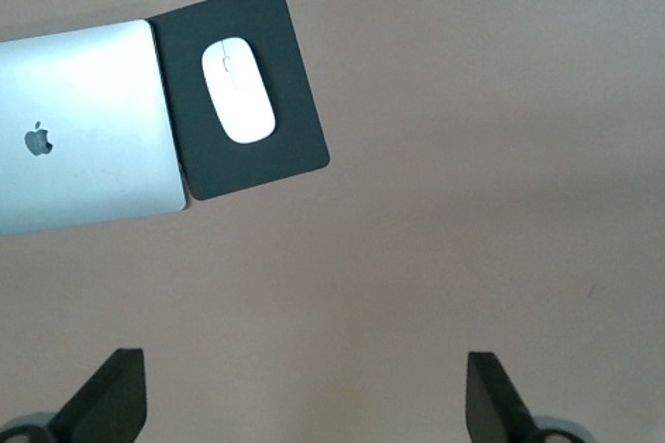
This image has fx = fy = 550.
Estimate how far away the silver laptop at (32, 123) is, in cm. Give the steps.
Actual size ≈ 21.0 cm
Edge pixels: (19, 39), (49, 227)
Size in the image = √((49 - 19)² + (227 - 39)²) = 190 px
Distance = focal length × actual size / size in the image = 550 × 21.0 / 190 = 60.8 cm
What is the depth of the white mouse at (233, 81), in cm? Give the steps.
Actual size ≈ 11.3 cm
Edge pixels: (219, 41), (255, 142)
Size in the image = √((255 - 219)² + (142 - 41)²) = 107 px
Distance = focal length × actual size / size in the image = 550 × 11.3 / 107 = 58.1 cm
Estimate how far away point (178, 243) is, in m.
0.633
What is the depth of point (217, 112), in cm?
58.8
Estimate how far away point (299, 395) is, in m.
0.666
